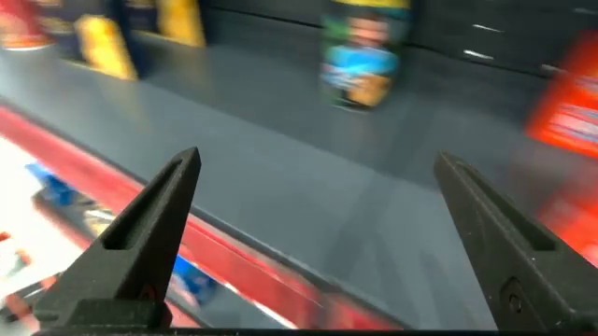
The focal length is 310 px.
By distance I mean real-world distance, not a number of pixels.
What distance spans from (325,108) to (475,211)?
0.31 meters

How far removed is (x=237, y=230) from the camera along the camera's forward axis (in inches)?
10.06

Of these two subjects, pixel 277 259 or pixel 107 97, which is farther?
pixel 107 97

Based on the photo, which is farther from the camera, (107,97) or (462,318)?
(107,97)

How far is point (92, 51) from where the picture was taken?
434 millimetres

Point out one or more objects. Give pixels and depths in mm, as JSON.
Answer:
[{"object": "shelf", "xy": [280, 163], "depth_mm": 313}]

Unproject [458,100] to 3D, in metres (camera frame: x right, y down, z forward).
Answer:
(0.210, -0.086, 0.400)

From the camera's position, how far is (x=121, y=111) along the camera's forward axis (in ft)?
1.21

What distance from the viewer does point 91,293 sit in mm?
64

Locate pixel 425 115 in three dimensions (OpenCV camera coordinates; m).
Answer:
(0.165, -0.065, 0.395)

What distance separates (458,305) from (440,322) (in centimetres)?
1.9

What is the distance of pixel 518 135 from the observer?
367 mm

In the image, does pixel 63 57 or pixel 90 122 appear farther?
pixel 63 57

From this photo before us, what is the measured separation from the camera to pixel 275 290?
241 mm

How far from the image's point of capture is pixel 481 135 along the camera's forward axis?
1.202 ft

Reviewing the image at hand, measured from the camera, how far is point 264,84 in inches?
16.84

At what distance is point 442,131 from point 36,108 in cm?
49.1

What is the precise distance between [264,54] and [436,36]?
0.825 feet
